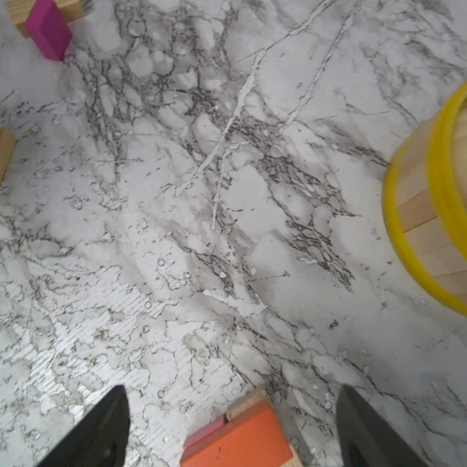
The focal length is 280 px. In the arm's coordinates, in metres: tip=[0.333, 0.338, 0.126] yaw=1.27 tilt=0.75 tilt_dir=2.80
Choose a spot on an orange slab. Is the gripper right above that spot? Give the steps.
Orange slab: pixel (236, 454)
Where the gripper would land: (226, 363)
Gap right in the image ~ 0.006 m
Gap up in the image ~ -0.044 m
Image right, in the arm's axes = (cos(yaw), sin(yaw)) = (cos(1.27), sin(1.27)) = (0.296, 0.955)
Image up, in the arm's axes = (-sin(yaw), cos(yaw)) = (-0.955, 0.296)
Move = gap right * image right + gap up * image up = 0.006 * (0.296, 0.955) + (-0.044) * (-0.955, 0.296) = (0.044, -0.007) m
Target = tip + move = (0.333, 0.338) + (0.044, -0.007) = (0.377, 0.331) m
Length of the move = sqrt(0.044**2 + (-0.007)**2) = 0.045 m
Lined up (within 0.02 m)? 0.045 >= 0.02, so no
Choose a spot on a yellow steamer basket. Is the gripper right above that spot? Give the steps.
Yellow steamer basket: pixel (410, 244)
Where the gripper would land: (226, 363)
Gap right in the image ~ 0.135 m
Gap up in the image ~ 0.077 m
Image right, in the arm's axes = (cos(yaw), sin(yaw)) = (cos(1.27), sin(1.27)) = (0.296, 0.955)
Image up, in the arm's axes = (-sin(yaw), cos(yaw)) = (-0.955, 0.296)
Move = gap right * image right + gap up * image up = 0.135 * (0.296, 0.955) + 0.077 * (-0.955, 0.296) = (-0.034, 0.152) m
Target = tip + move = (0.333, 0.338) + (-0.034, 0.152) = (0.299, 0.490) m
Length of the move = sqrt((-0.034)**2 + 0.152**2) = 0.156 m
Lined up (within 0.02 m)? 0.156 >= 0.02, so no
